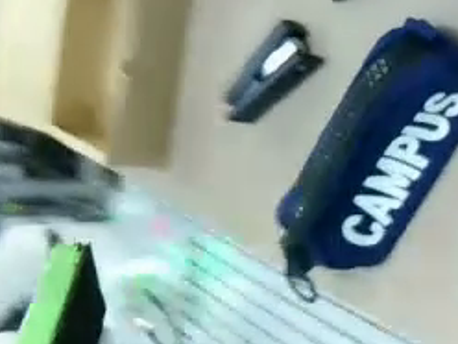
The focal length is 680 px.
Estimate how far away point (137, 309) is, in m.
1.02
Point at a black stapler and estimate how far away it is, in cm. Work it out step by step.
Position in the image: (283, 61)
Endpoints: (227, 116), (308, 35)
Apparent span = √((308 - 227)² + (116 - 35)²) = 115 px
True span ≈ 11.6 cm
Depth = focal length × true span / apparent span = 680 × 11.6 / 115 = 68.6 cm
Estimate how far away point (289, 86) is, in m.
0.65
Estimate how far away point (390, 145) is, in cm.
49.8
